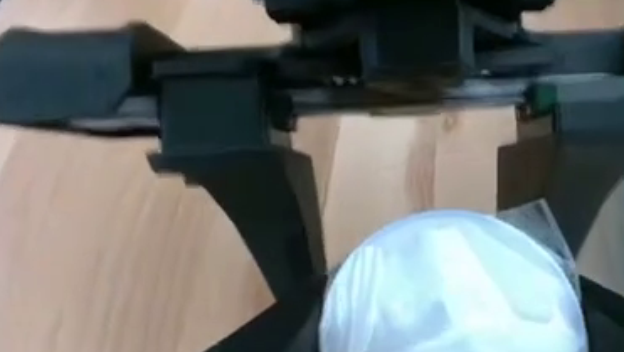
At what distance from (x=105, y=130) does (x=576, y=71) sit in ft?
0.364

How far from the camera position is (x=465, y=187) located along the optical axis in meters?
0.242

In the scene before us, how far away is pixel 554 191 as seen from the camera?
4.65 inches

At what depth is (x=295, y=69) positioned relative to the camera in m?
0.123

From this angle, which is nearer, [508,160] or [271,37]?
[508,160]

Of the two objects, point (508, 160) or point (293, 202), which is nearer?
point (293, 202)

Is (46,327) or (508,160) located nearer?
(508,160)

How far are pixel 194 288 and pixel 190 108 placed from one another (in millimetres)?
120

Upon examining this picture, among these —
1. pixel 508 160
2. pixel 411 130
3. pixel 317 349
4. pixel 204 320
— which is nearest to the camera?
pixel 317 349

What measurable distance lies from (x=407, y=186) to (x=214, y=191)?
0.447ft

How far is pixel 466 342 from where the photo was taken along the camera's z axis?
0.085 metres

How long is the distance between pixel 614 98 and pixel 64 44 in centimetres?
11.5

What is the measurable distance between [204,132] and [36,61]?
35mm

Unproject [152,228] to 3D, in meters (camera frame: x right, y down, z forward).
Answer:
(-0.065, 0.022, 0.236)

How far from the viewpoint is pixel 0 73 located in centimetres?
11.8

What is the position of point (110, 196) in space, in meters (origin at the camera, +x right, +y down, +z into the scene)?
(-0.084, 0.009, 0.244)

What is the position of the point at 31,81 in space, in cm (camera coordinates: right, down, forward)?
(-5.5, -1.8, 11.7)

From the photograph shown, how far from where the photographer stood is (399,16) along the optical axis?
93 mm

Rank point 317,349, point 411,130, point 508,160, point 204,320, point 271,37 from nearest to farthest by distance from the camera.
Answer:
point 317,349, point 508,160, point 204,320, point 411,130, point 271,37

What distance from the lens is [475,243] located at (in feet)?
0.308

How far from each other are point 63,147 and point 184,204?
0.206 ft

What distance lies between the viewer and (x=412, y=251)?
95 mm

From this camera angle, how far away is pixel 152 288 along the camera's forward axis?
0.221 metres
